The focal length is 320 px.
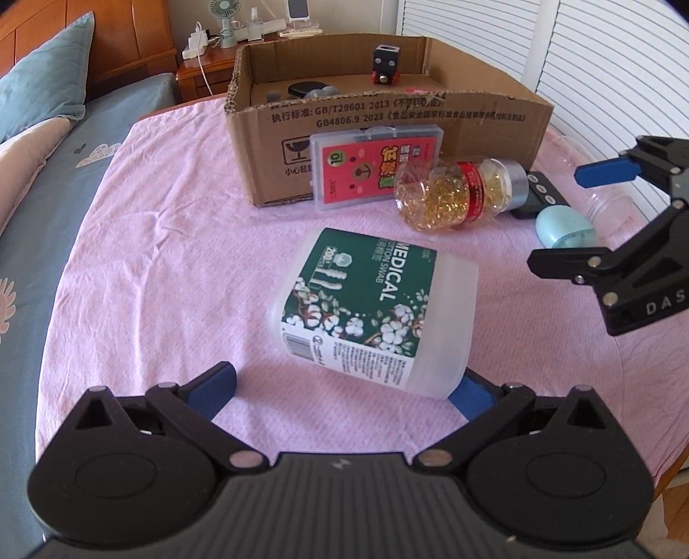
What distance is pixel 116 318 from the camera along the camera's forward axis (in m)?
0.167

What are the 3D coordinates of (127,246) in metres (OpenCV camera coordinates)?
(-0.159, -0.032, 0.200)

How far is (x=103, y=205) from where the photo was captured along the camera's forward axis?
0.757 feet

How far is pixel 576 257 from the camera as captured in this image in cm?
12.5

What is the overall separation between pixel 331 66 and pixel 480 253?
0.320 meters

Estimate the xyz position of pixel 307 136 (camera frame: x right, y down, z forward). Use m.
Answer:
(-0.020, -0.093, 0.179)

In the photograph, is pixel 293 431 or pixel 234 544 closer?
pixel 234 544

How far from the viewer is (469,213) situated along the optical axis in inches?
7.31

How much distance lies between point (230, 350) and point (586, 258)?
0.184 m

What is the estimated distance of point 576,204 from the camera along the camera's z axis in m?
0.234

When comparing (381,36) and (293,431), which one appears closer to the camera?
(293,431)

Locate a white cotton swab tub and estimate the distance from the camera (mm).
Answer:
(379,308), 124 mm

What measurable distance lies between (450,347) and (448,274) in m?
0.033

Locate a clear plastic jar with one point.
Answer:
[611,210]

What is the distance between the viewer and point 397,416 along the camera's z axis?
0.139m

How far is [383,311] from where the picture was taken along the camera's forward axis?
4.86 inches

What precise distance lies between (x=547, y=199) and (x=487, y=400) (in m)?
0.208

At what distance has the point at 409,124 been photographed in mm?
186
